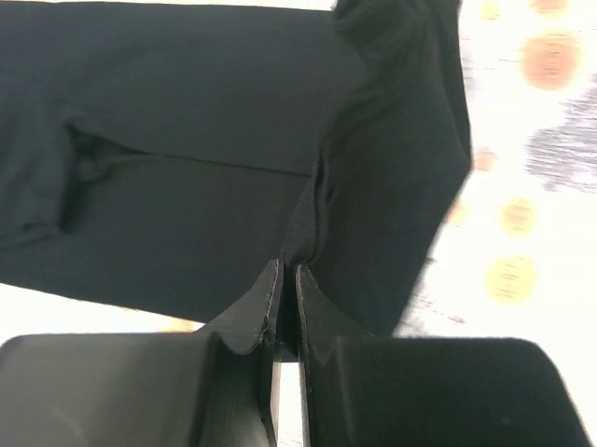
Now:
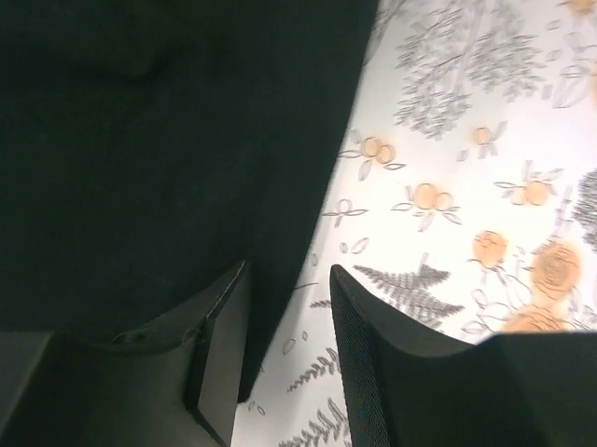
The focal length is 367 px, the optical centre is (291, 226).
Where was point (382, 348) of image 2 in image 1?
on the gripper
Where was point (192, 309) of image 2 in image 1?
on the gripper
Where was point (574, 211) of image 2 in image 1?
[527, 169]
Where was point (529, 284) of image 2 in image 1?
[500, 234]
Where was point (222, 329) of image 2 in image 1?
on the gripper
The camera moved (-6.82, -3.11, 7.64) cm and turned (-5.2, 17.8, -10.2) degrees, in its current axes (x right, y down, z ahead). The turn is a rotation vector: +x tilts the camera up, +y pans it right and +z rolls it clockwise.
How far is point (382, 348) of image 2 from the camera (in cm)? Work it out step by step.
Match in image 1: it moves with the camera, so can't triangulate
Depth ≈ 6.7 cm
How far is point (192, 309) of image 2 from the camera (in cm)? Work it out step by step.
Match in image 1: it moves with the camera, so can't triangulate
Depth ≈ 9.3 cm
